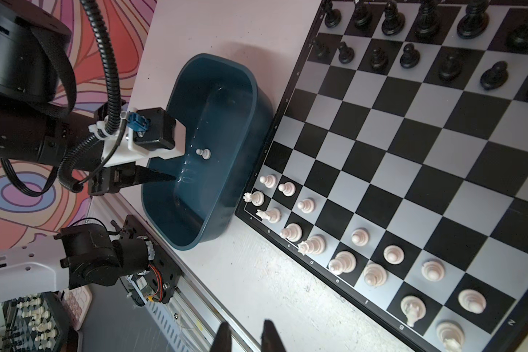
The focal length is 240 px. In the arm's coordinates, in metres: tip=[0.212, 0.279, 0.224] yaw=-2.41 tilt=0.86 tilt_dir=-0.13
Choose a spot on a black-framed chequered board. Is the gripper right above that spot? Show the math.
Black-framed chequered board: at (465, 172)
Where the gripper would land: (353, 270)
Gap right in the image ~ 0.091 m
Gap up in the image ~ 0.082 m
Image right, in the arm's axes = (cos(yaw), sin(yaw)) = (cos(-2.41), sin(-2.41)) = (-0.744, -0.668)
Image up, in the arm's axes = (-sin(yaw), cos(yaw)) = (0.668, -0.744)
Move = gap right * image right + gap up * image up = 0.091 * (-0.744, -0.668) + 0.082 * (0.668, -0.744) = (-0.013, -0.122) m
Goal = tip + move = (0.212, 0.279) + (-0.013, -0.122) = (0.199, 0.157) m
Distance to move = sqrt((-0.013)**2 + (-0.122)**2) = 0.123 m
Lined up (within 0.02 m)? 0.123 >= 0.02, so no
